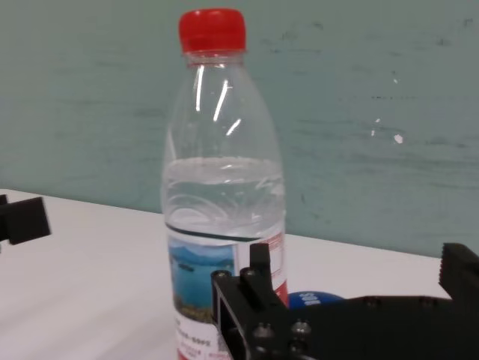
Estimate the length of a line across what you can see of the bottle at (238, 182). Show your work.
True span ≈ 6.0 cm
Endpoints: (162, 186), (283, 181)
Span in the image = √((283 − 162)² + (186 − 181)²) = 121 px
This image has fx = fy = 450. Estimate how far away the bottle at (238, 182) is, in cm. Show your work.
Distance = focal length × true span / span in the image = 450 × 6.0 / 121 = 22.3 cm
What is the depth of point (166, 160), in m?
0.224
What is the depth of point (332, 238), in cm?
53.3
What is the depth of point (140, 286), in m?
0.437
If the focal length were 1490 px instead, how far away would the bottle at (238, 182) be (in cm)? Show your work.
Distance = focal length × true span / span in the image = 1490 × 6.0 / 121 = 73.9 cm
